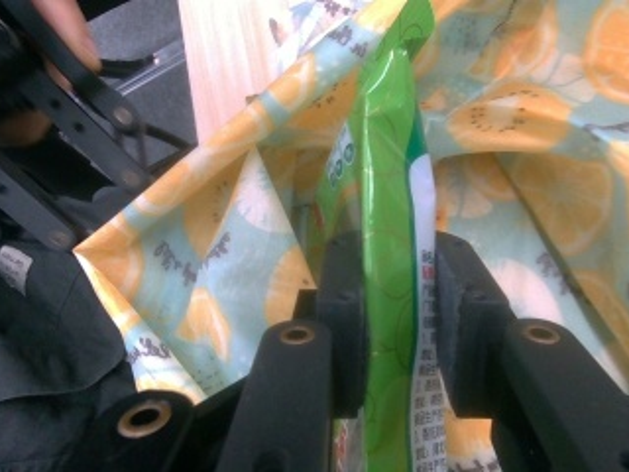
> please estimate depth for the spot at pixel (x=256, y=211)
about 140 mm
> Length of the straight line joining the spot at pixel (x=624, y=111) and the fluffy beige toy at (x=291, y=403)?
I can't tell, because I don't see any fluffy beige toy.
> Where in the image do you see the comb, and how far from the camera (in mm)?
I can't answer that: there isn't a comb in the photo.
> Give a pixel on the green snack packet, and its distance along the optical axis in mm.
(x=388, y=148), 84 mm
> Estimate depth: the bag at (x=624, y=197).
about 119 mm
